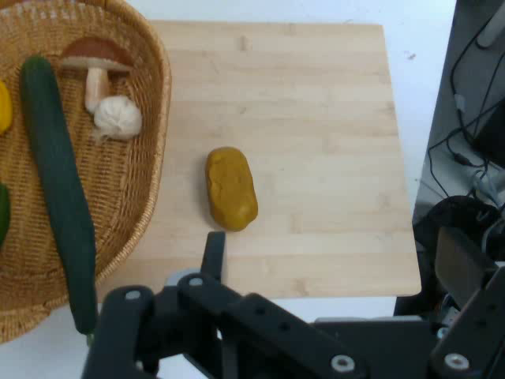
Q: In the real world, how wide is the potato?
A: 1.9 inches
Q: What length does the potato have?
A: 3.6 inches
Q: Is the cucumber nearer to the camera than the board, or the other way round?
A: The cucumber
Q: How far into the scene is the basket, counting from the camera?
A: 20.9 inches
